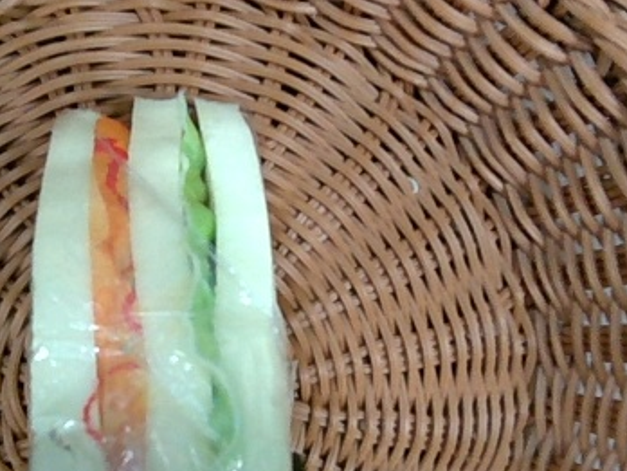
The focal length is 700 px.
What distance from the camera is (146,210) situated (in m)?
0.145

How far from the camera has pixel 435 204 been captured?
20.0 centimetres

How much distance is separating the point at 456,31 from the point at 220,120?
0.062 metres

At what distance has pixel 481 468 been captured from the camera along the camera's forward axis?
0.681 ft

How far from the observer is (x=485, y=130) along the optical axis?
0.193m

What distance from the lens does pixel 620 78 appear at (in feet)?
0.537

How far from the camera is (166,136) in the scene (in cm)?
15.8

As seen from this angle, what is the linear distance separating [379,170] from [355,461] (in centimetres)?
8.3

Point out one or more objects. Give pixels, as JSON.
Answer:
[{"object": "clear-wrapped triangular sandwich", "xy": [157, 396]}]

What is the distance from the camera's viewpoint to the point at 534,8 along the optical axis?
0.162 metres

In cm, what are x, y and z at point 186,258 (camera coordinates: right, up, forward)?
(-2.6, -0.5, 14.1)

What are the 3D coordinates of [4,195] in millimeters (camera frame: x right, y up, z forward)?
(-84, 11, 182)

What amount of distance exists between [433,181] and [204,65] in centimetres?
7.0

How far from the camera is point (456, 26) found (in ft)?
0.572

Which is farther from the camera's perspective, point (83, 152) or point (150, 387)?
point (83, 152)

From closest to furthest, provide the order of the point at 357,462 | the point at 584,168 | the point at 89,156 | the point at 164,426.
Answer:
the point at 164,426, the point at 89,156, the point at 584,168, the point at 357,462

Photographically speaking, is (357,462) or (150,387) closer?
(150,387)
